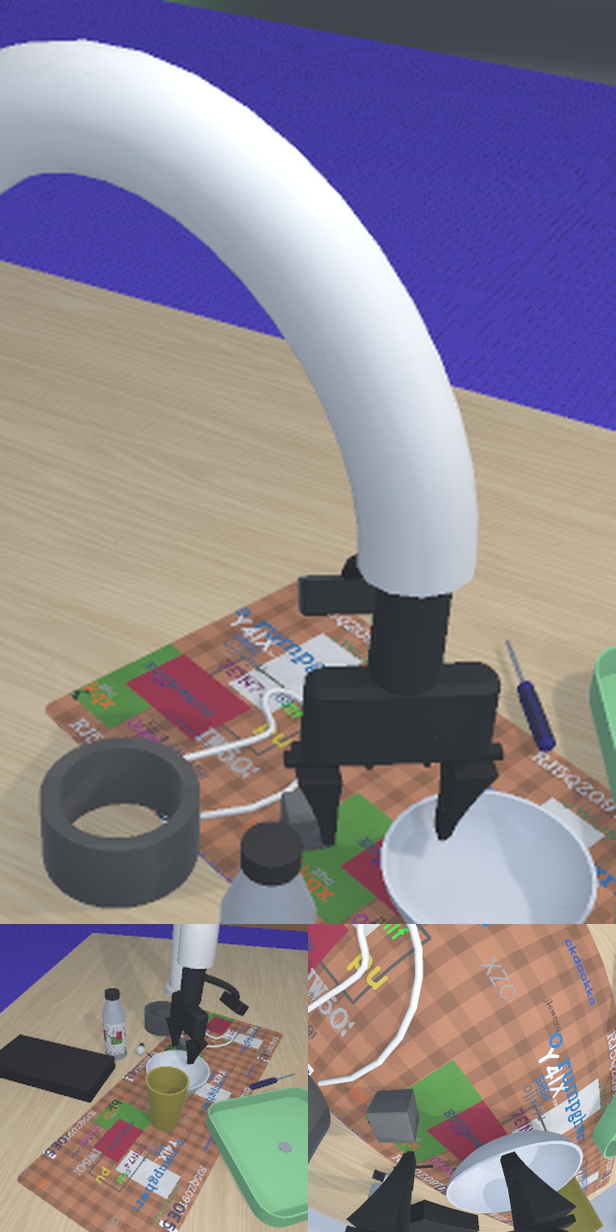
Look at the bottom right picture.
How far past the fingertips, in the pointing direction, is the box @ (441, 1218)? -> Roughly 0.8 centimeters
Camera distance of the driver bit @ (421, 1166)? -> Roughly 17.2 centimeters
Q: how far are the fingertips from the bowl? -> Roughly 8.4 centimeters
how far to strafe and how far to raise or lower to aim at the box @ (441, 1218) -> 1.6 centimeters left and 16.2 centimeters down
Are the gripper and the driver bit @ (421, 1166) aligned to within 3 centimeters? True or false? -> False
